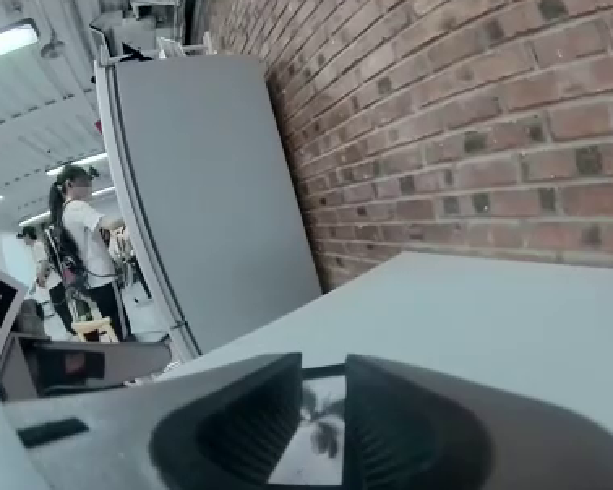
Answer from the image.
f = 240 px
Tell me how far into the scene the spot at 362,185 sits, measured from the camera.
65.4 cm
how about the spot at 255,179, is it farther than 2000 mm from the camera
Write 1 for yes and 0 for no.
0
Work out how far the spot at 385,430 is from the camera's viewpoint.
7.6 cm
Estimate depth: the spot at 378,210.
63.3 cm
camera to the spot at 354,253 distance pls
79.0 cm
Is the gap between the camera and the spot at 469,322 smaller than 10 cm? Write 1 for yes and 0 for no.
0
